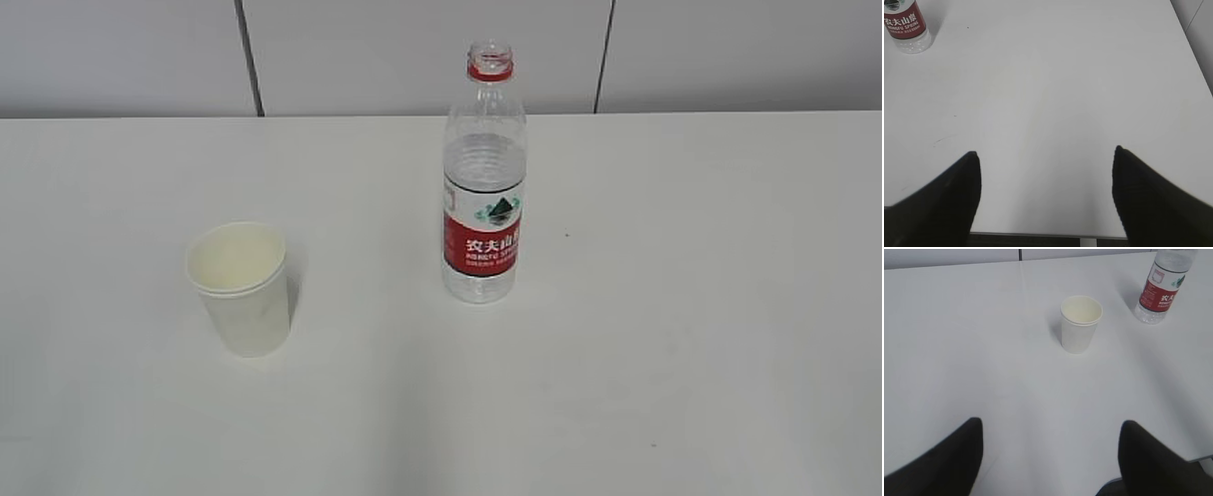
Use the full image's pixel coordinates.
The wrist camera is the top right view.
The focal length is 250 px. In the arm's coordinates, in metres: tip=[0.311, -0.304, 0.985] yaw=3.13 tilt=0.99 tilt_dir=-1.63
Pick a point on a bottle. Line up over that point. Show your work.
Bottle: pixel (905, 28)
Where the gripper would land: (1034, 230)
Offset right in the picture ~ -0.205 m
Offset up in the picture ~ 0.289 m
Picture right, in the arm's axes = (cos(yaw), sin(yaw)) = (cos(3.13), sin(3.13)) = (-1.000, 0.012)
Picture up, in the arm's axes = (-sin(yaw), cos(yaw)) = (-0.012, -1.000)
Move = offset right * picture right + offset up * picture up = -0.205 * (-1.000, 0.012) + 0.289 * (-0.012, -1.000) = (0.202, -0.291) m
New position = tip + move = (0.311, -0.304) + (0.202, -0.291) = (0.513, -0.595) m
Distance to move = sqrt(0.202**2 + (-0.291)**2) = 0.354 m
Lined up before the move (within 0.02 m)? 0.354 >= 0.02, so no
